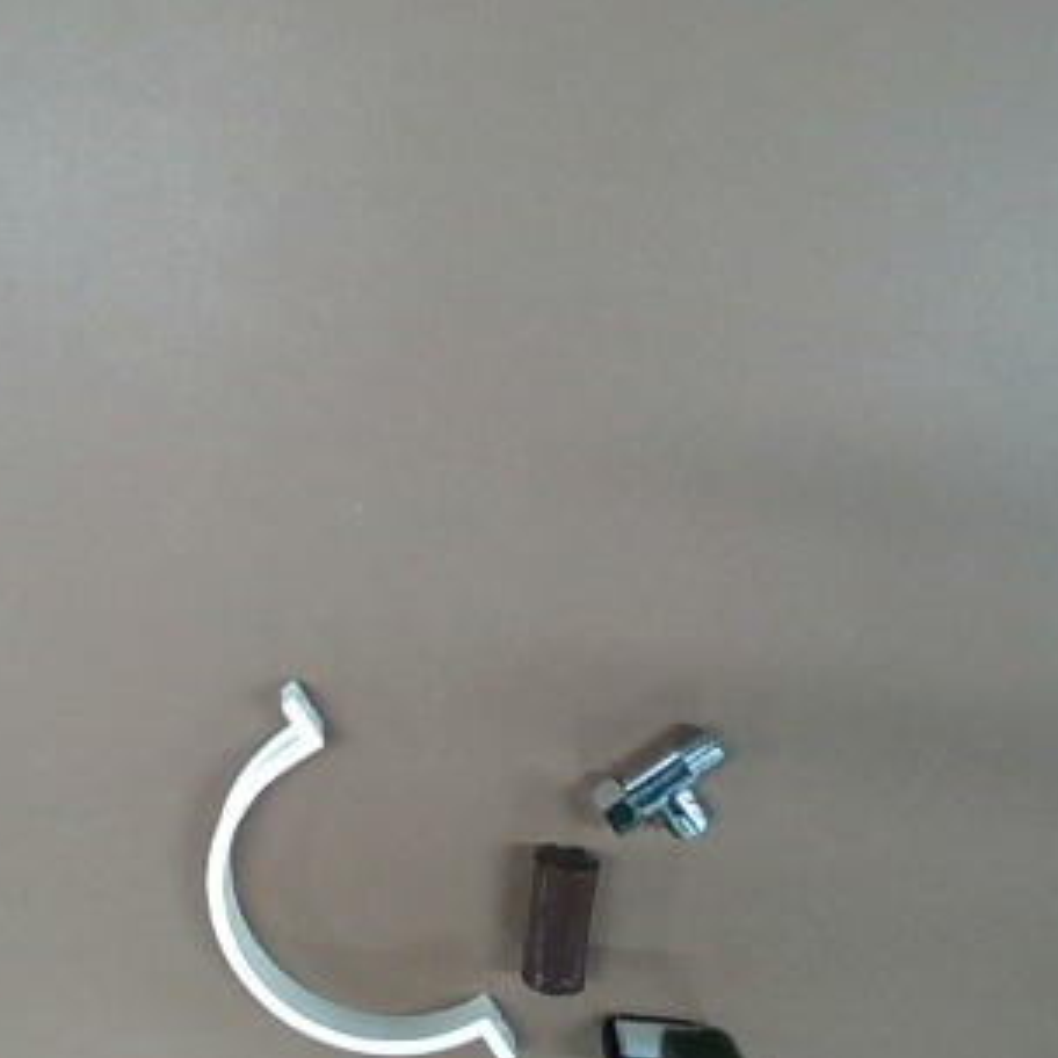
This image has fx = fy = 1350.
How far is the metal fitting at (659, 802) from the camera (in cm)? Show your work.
Real size: about 5.6 cm
Edges: (616, 831), (718, 765)
Size in the image = sqrt((718 - 616)^2 + (831 - 765)^2) = 121 px
Depth = focal length * real size / size in the image = 1350 * 5.6 / 121 = 62.5 cm
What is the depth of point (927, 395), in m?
0.56
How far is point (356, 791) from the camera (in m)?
0.61
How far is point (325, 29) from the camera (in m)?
0.54
